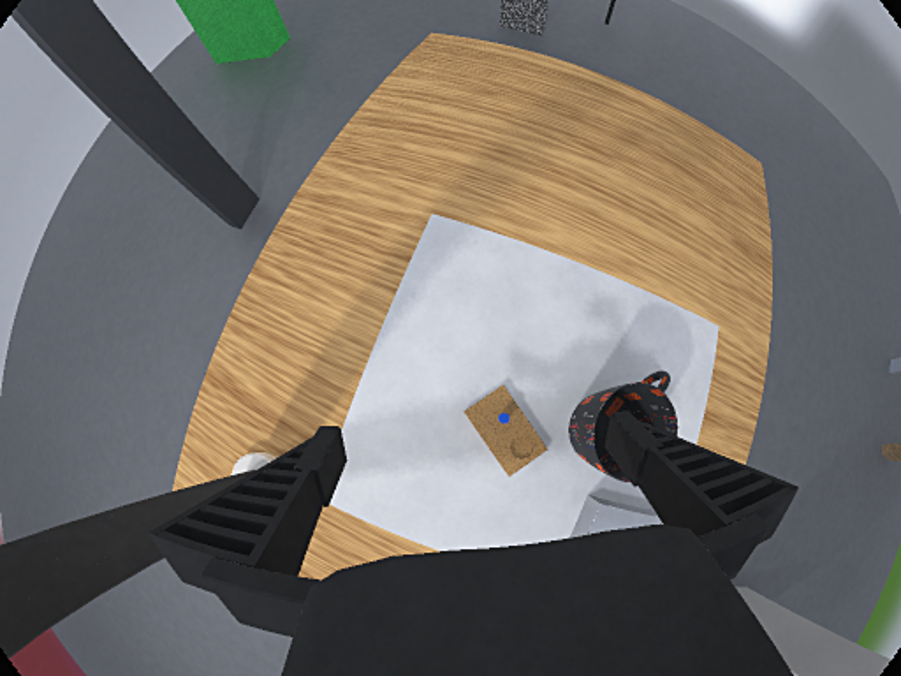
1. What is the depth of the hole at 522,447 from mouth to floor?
0.5 cm.
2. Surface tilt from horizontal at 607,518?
1 degree.
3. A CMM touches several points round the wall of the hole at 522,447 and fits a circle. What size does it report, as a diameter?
2.6 cm.
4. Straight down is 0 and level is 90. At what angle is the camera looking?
12 degrees.
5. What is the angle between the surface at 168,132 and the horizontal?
90 degrees.
